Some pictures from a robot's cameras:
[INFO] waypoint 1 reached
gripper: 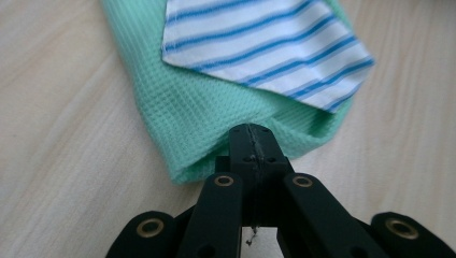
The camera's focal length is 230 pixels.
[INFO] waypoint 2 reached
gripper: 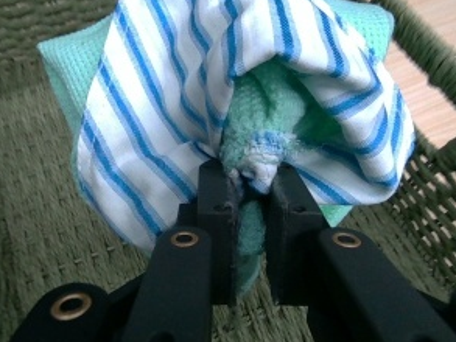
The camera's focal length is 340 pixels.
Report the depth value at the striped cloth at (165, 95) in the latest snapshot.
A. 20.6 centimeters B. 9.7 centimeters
B

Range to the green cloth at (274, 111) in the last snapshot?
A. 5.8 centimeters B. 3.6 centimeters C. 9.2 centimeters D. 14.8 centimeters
C

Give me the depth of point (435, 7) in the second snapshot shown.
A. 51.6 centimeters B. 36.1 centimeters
B

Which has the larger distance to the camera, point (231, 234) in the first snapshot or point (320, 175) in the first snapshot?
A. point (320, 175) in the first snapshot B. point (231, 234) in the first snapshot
A

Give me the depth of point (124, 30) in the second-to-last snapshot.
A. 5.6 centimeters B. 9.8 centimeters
B

